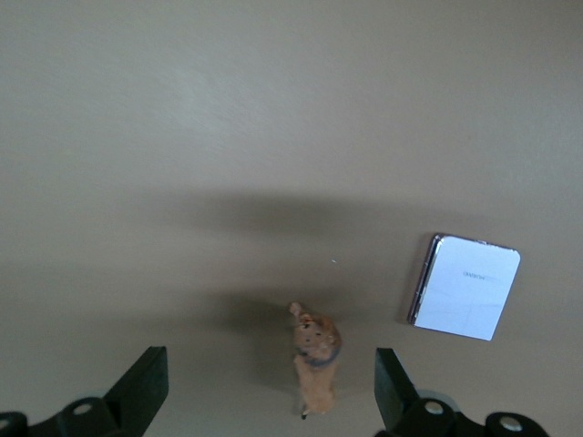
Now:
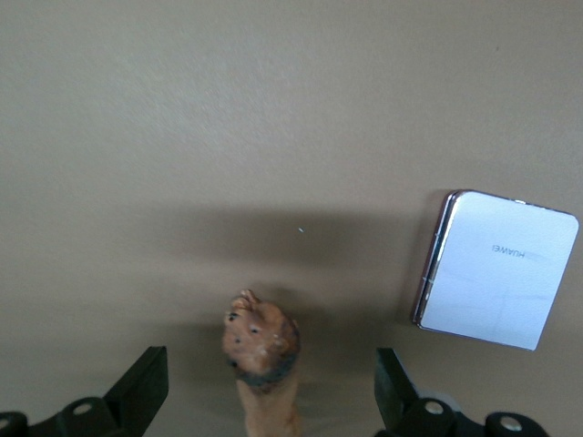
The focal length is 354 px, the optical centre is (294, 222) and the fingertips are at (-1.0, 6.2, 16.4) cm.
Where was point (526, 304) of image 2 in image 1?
[485, 310]
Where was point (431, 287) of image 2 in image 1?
[422, 299]
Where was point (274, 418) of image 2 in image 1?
[323, 387]
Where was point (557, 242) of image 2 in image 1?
[506, 269]
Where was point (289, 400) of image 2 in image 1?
[331, 375]
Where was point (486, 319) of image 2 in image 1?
[458, 320]
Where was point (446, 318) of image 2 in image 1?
[432, 320]
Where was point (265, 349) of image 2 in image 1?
[326, 345]
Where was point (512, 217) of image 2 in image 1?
[477, 253]
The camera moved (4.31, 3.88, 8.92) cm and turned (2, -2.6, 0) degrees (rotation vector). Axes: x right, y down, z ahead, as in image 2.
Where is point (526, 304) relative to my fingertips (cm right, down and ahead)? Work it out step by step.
Same point in image 1: (485, 310)
Lens distortion: small
Without the rotation = (485, 310) rotated by (-2, 2.6, 0) degrees = (508, 326)
Disparity in y = 326 - 304 = 22 px
Pixels from centre = 326 - 222 = 104 px
Depth = (focal length * move down - pixels from centre * move ahead) / disparity = (354 * 3.88 - 104 * 8.92) / 22 = (1373.52 - 927.68) / 22 = 445.84 / 22 = 20.3 cm
Right of the camera = (x - centre x) * depth / focal length = (526 - 294) * 20.3 / 354 = 13.3 cm
Down from the camera = (y - centre y) * depth / focal length = (304 - 222) * 20.3 / 354 = 4.7 cm
Offset = (right, down, depth) - fingertips = (13.3, 4.7, 20.3) - (-1.0, 6.2, 16.4) = (14.3, -1.5, 3.9) cm
Between the fingers? no
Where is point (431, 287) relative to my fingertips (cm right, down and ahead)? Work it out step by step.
Same point in image 1: (422, 299)
Lens distortion: small
Without the rotation = (422, 299) rotated by (-2, 2.6, 0) degrees = (442, 314)
Disparity in y = 314 - 287 = 27 px
Pixels from centre = 314 - 222 = 92 px
Depth = (focal length * move down - pixels from centre * move ahead) / disparity = (354 * 3.88 - 92 * 8.92) / 27 = (1373.52 - 820.64) / 27 = 552.88 / 27 = 20.5 cm
Right of the camera = (x - centre x) * depth / focal length = (431 - 294) * 20.5 / 354 = 7.9 cm
Down from the camera = (y - centre y) * depth / focal length = (287 - 222) * 20.5 / 354 = 3.8 cm
Offset = (right, down, depth) - fingertips = (7.9, 3.8, 20.5) - (-1.0, 6.2, 16.4) = (8.9, -2.4, 4.1) cm
Between the fingers? no
